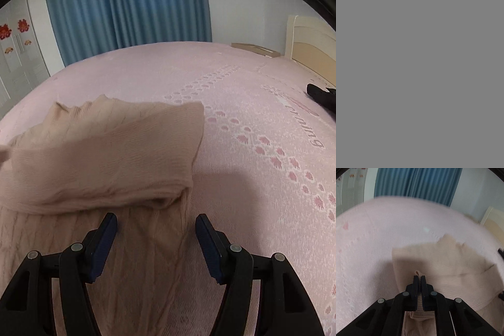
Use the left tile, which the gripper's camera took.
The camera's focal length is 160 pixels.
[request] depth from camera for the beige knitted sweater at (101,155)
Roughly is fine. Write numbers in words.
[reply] Sixteen centimetres.
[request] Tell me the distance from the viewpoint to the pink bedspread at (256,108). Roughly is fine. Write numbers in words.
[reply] Twenty-four centimetres.
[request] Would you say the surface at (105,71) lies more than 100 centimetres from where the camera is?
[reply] No.
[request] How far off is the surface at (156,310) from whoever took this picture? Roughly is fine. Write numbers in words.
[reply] Eight centimetres.
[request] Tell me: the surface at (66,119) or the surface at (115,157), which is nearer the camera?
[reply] The surface at (115,157).
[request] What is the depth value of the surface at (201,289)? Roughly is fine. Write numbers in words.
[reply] Nine centimetres.
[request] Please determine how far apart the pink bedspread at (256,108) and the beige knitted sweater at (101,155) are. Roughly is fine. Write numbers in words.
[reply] Twenty-six centimetres.
